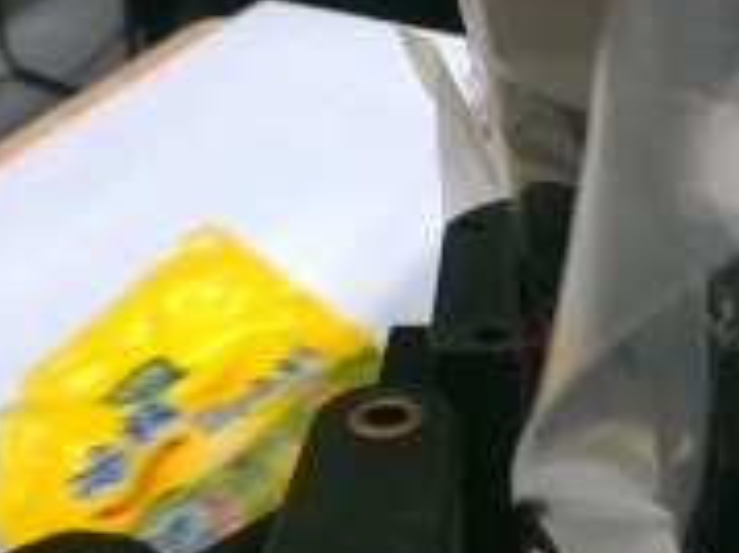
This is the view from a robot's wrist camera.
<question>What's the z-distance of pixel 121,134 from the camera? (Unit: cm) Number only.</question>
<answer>55.7</answer>
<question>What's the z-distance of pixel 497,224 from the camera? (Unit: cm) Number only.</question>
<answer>10.7</answer>
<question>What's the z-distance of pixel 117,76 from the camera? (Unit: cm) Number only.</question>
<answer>63.3</answer>
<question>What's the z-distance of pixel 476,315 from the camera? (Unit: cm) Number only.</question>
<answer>8.3</answer>
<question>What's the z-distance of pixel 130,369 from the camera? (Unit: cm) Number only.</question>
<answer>38.7</answer>
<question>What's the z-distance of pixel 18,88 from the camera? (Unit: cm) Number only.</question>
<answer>201.4</answer>
